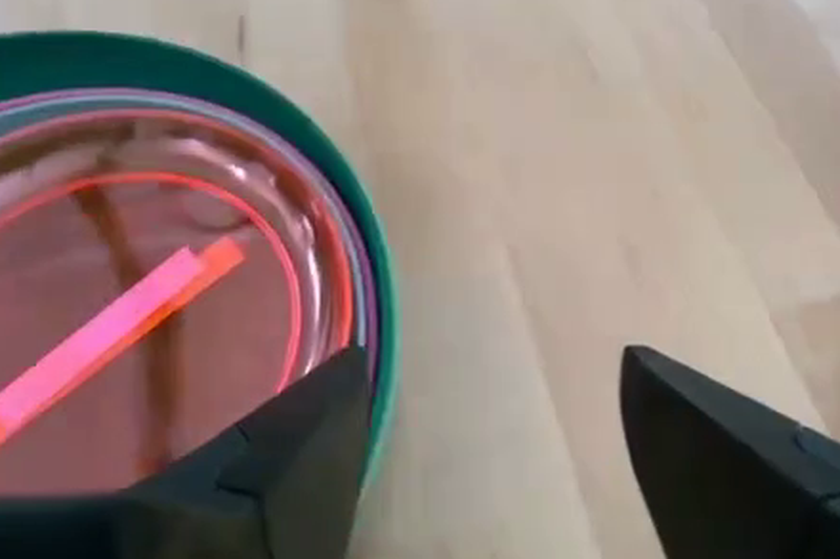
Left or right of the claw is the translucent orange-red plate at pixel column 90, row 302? Confirmed: left.
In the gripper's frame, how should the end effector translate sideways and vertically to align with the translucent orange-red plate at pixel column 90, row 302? Go 4.9in to the left and 0.8in down.
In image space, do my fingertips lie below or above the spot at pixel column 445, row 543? In the photo, the fingertips are above the spot at pixel column 445, row 543.
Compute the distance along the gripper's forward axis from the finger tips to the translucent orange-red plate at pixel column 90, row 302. Estimated 3.7in.
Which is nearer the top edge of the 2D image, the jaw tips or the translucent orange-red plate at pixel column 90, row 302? The translucent orange-red plate at pixel column 90, row 302 is nearer the top of the 2D image than the jaw tips.
